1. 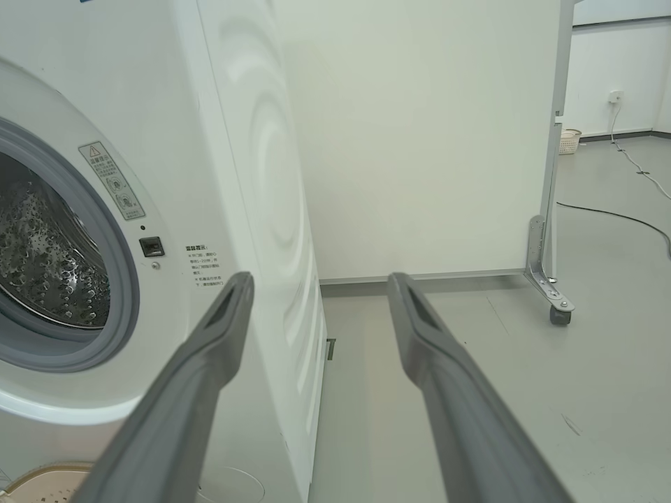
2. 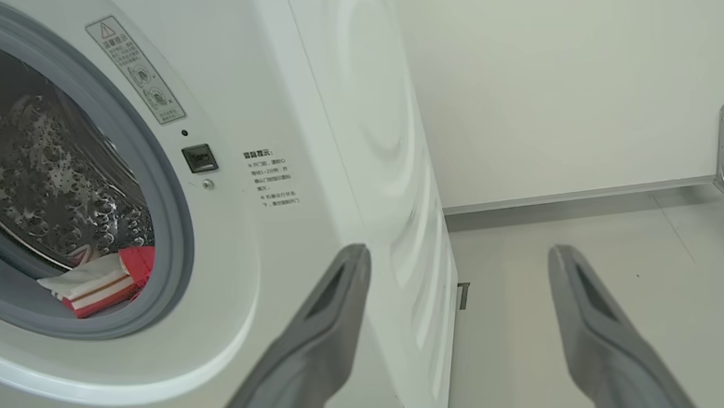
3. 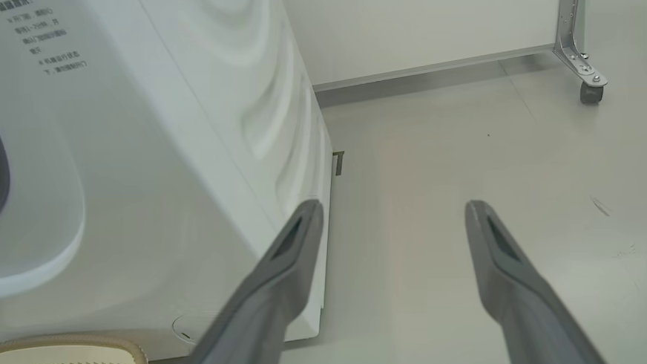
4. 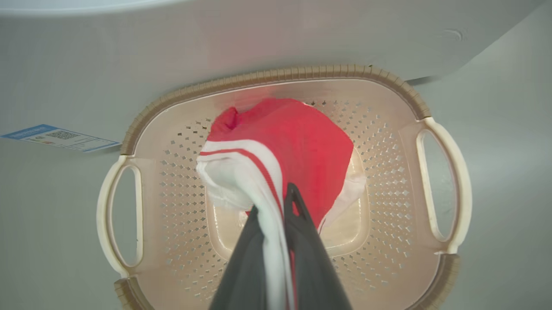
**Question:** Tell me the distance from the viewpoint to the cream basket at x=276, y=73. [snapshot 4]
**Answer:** It's 17.2 centimetres away.

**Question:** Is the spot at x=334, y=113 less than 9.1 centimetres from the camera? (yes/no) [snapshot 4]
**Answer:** no

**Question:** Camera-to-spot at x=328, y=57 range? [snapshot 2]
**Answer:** It's 35.9 centimetres away.

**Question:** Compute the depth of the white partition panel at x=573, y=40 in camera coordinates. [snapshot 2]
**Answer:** Estimated at 71.8 centimetres.

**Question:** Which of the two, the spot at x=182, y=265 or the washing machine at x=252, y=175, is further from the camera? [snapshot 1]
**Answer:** The washing machine at x=252, y=175 is the farther one.

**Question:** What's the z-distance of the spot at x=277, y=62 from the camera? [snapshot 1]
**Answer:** The camera is 51.6 centimetres from the spot at x=277, y=62.

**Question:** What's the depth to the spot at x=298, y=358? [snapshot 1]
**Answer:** About 48.9 centimetres.

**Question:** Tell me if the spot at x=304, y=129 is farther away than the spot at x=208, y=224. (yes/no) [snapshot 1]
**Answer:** yes

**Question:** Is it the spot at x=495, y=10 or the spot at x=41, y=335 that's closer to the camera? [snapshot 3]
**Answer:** That's the spot at x=41, y=335.

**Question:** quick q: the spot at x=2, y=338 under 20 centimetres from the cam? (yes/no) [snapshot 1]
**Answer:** no

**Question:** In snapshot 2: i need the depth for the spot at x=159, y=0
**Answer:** The spot at x=159, y=0 sits about 28.2 centimetres away.

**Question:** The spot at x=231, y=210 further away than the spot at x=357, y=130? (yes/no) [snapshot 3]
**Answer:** no

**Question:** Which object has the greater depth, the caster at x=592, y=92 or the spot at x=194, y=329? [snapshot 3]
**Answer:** That's the caster at x=592, y=92.

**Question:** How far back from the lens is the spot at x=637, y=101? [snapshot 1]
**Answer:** The depth is 227.8 centimetres.

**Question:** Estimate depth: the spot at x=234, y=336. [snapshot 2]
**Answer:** Maybe 42.4 centimetres.

